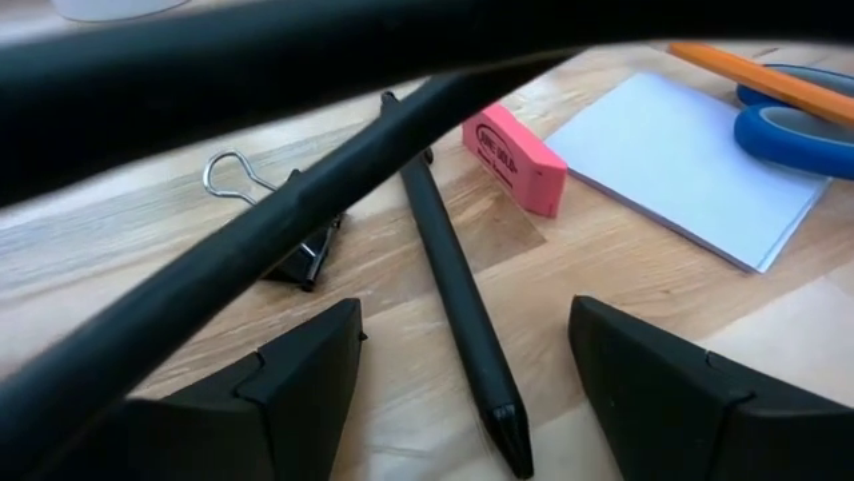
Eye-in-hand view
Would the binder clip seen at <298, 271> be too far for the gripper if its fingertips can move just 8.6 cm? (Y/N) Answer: N
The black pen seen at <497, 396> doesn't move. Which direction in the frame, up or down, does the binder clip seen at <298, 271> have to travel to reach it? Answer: Down
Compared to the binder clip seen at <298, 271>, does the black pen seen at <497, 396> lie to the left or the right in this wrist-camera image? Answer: Right
